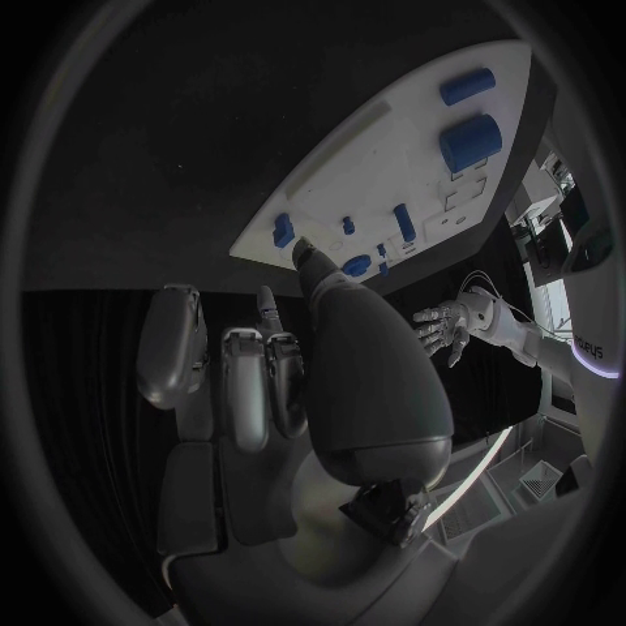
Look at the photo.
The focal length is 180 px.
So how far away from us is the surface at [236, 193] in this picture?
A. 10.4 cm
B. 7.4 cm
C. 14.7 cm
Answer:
C
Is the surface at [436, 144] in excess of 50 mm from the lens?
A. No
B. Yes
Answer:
B
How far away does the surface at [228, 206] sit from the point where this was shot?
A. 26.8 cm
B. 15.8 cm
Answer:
B
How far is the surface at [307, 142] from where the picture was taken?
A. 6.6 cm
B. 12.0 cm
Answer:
B
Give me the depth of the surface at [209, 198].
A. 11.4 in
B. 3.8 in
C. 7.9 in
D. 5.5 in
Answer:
D
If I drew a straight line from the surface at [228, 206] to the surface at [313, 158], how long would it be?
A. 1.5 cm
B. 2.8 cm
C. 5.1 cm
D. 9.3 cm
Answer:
D
